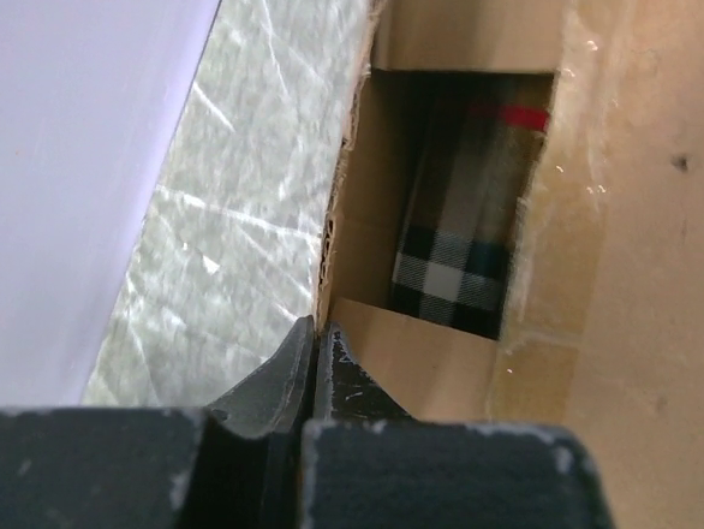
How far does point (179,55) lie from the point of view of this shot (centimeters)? Roughly 38.5 cm from the viewpoint.
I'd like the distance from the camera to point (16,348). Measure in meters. Somewhere near 0.377 m.
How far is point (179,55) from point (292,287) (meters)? Roughly 0.218 m in a straight line.
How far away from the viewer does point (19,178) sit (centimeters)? Around 32.6 cm.
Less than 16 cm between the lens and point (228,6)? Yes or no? no
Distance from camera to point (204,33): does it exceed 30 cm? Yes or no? yes
